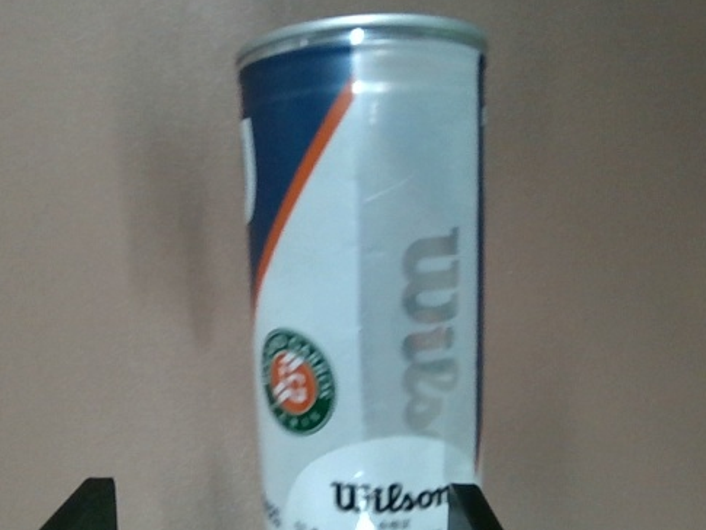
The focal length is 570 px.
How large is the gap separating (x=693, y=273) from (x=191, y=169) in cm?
19.7

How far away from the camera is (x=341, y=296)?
0.149 metres

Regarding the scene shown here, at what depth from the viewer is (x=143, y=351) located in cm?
21.8

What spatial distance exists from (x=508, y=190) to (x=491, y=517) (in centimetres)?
12.7

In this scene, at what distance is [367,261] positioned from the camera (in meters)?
0.148

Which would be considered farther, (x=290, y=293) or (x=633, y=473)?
(x=633, y=473)

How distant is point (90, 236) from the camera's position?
0.694 ft

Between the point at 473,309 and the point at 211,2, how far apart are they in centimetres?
14.3

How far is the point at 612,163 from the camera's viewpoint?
8.65 inches

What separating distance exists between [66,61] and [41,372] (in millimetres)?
120

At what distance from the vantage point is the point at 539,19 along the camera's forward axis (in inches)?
8.37

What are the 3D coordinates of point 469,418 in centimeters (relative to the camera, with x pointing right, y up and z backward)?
(3.4, -4.5, -16.5)

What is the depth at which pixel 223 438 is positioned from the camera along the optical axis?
0.223 meters

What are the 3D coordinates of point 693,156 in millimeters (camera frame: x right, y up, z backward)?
(127, 40, -221)

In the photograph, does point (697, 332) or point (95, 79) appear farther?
point (697, 332)

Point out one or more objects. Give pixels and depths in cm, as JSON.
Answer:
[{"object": "can", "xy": [358, 385], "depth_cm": 15.1}]

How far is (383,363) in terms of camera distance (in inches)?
5.93

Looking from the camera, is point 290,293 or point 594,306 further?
point 594,306
